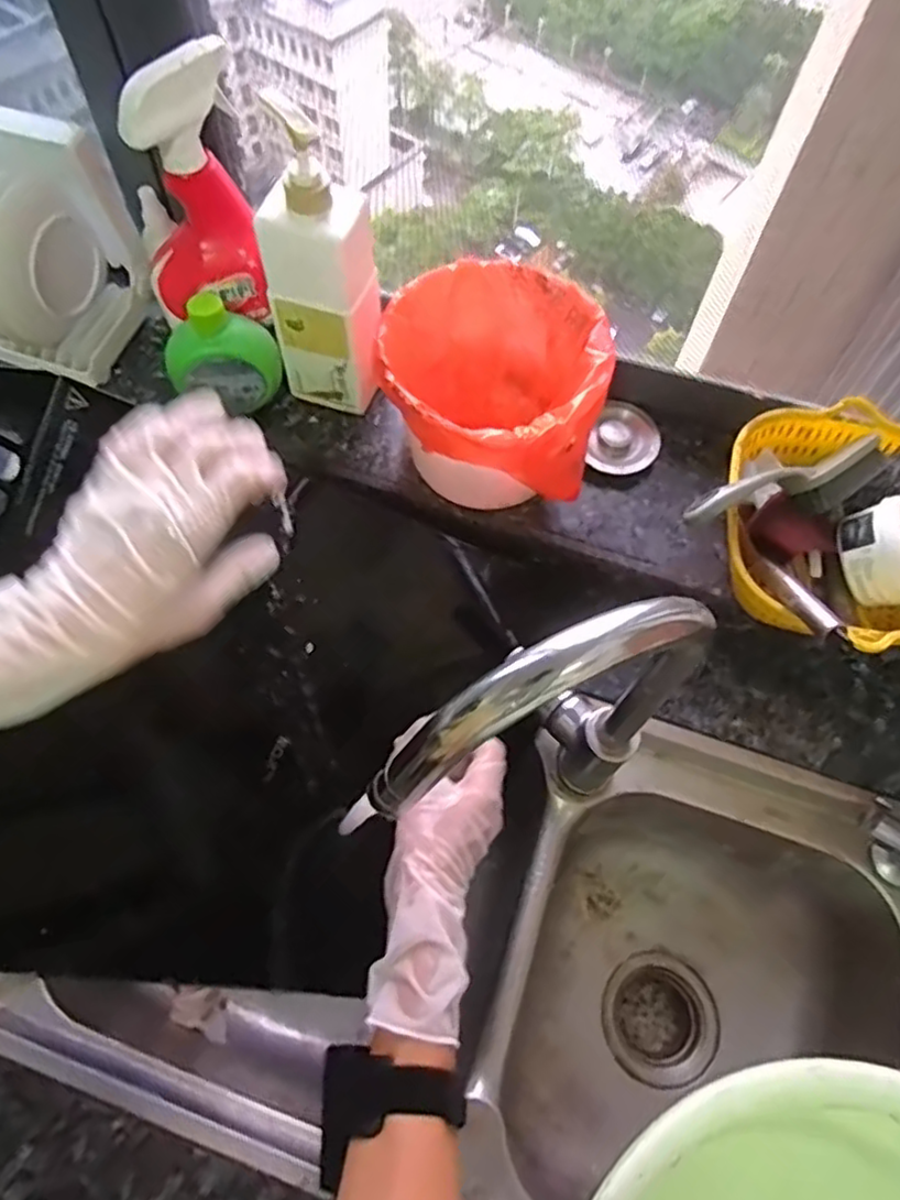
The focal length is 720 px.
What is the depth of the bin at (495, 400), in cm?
62.0
